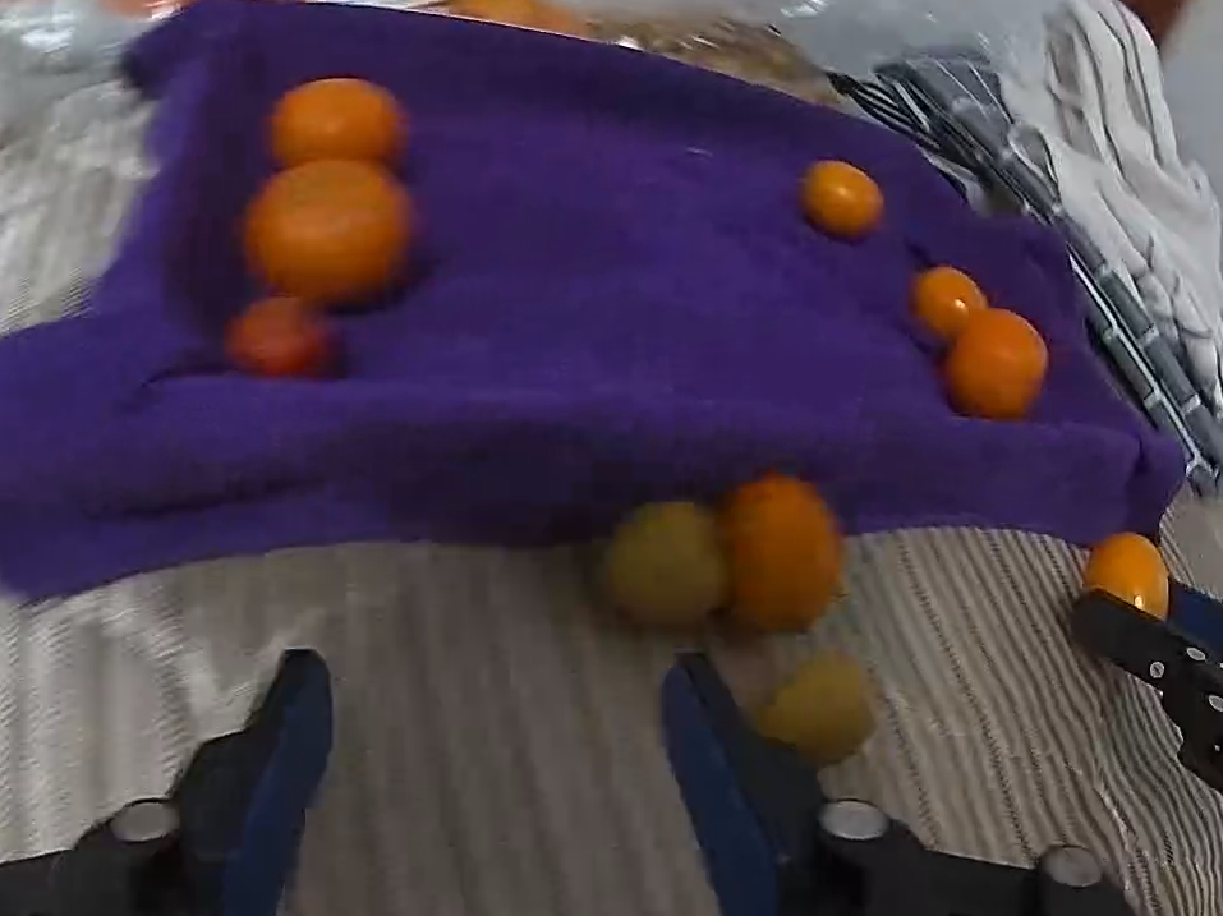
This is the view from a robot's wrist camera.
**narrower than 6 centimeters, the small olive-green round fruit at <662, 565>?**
Yes.

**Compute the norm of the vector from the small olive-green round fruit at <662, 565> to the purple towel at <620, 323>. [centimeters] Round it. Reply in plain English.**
The direct distance between the small olive-green round fruit at <662, 565> and the purple towel at <620, 323> works out to 9 centimeters.

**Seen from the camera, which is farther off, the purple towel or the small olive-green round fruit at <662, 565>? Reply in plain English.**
Of the purple towel and the small olive-green round fruit at <662, 565>, the one with the larger depth is the purple towel.

